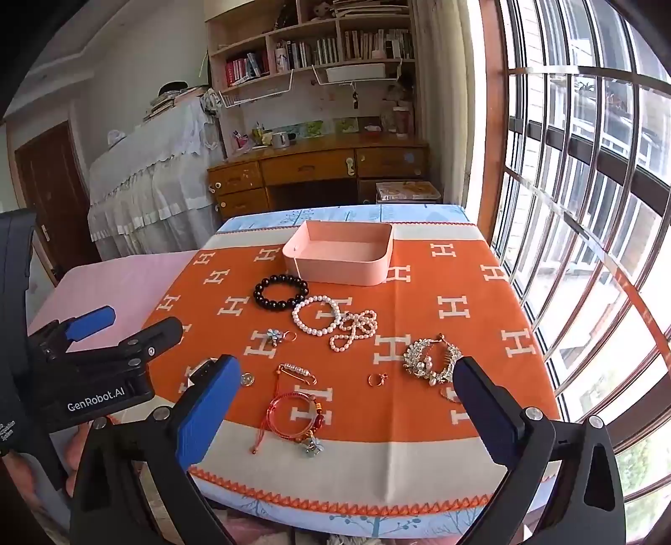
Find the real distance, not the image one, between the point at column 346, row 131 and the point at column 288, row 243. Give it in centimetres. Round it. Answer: 146 cm
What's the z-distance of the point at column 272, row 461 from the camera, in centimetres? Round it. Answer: 24 cm
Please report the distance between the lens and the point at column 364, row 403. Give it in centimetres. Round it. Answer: 29 cm
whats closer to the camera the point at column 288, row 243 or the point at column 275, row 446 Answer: the point at column 275, row 446
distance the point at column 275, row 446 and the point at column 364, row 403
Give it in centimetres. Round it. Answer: 12 cm
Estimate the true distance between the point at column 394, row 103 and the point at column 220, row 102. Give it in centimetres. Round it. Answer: 109 cm
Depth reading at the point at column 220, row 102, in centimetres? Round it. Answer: 115 cm
